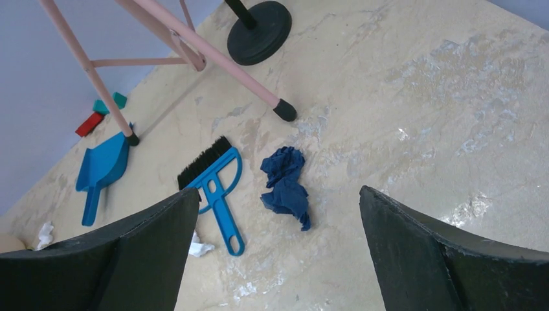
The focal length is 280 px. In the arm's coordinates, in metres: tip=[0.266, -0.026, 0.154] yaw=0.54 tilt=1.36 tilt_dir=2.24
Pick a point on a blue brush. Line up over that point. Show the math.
Blue brush: at (201, 172)
Going straight down, the gripper lands at: (356, 253)
Offset right in the picture ≈ -0.193 m
Offset up in the picture ≈ 0.122 m
Picture right, in the arm's axes = (cos(yaw), sin(yaw)) = (cos(0.54), sin(0.54)) = (0.858, 0.514)
Picture up, in the arm's axes = (-sin(yaw), cos(yaw)) = (-0.514, 0.858)
Move = offset right * picture right + offset up * picture up = -0.193 * (0.858, 0.514) + 0.122 * (-0.514, 0.858) = (-0.228, 0.005) m
Target = tip + move = (0.266, -0.026) + (-0.228, 0.005) = (0.038, -0.021) m
Distance to move = sqrt((-0.228)^2 + 0.005^2) = 0.228 m
Lined up already (within 0.02 m)? 0.228 >= 0.02, so no
